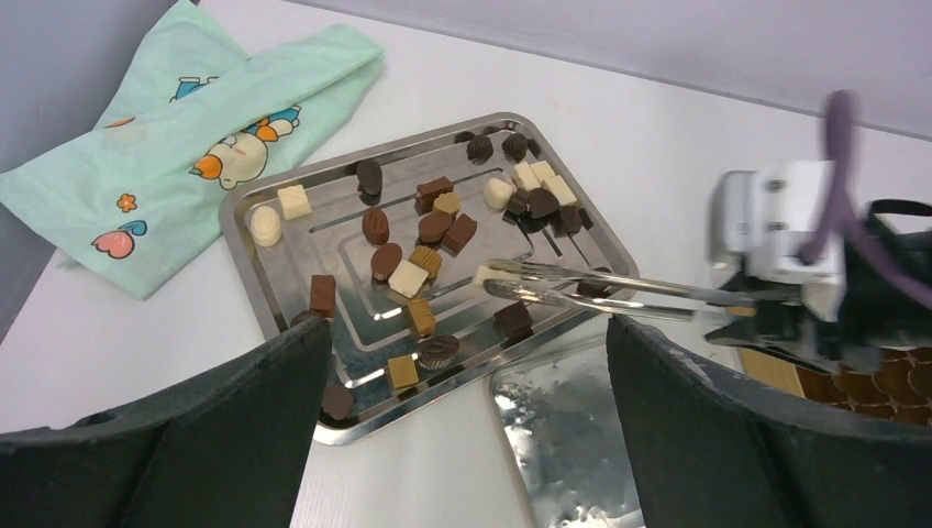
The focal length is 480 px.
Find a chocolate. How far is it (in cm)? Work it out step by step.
Pixel: (374, 219)
Edge pixels: (375, 208), (375, 244)
Apparent size = 244 - 208 = 36 px
Real size ≈ 3.5 cm
Depth = focal length * real size / apparent size = 480 * 3.5 / 36 = 46.7 cm
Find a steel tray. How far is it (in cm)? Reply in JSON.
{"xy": [321, 248], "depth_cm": 43.5}
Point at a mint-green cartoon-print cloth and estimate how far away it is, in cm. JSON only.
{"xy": [218, 116], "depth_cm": 43.7}
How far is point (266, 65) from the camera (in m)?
0.473
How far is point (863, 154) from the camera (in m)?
0.664
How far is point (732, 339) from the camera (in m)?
0.307
